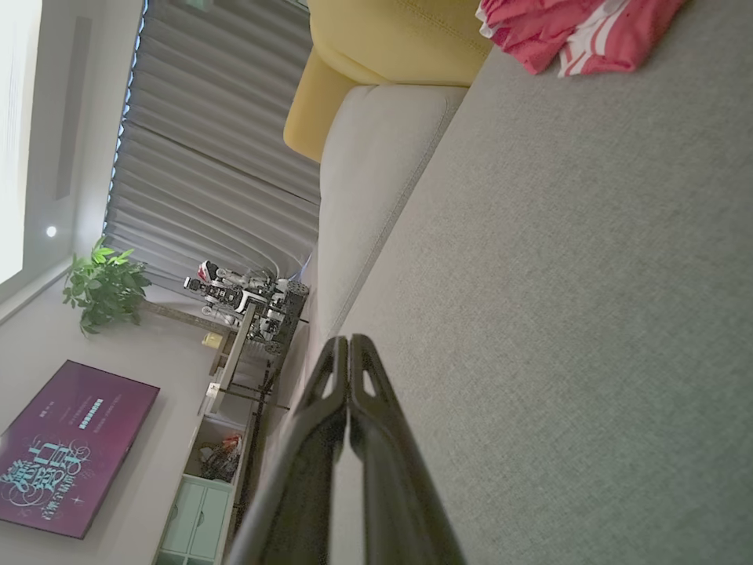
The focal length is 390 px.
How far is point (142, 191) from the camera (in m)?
3.727
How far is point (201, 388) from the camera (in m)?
3.193
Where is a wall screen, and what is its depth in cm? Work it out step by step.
Location: (53, 448)
Endpoints: (13, 522), (93, 368)
Size in pixels = √((93 − 13)² + (522 − 368)²) = 174 px
True size ≈ 108.5 cm
Distance = focal length × true size ÷ size in pixels = 390 × 108.5 ÷ 174 = 243.2 cm
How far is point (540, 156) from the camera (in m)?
0.247
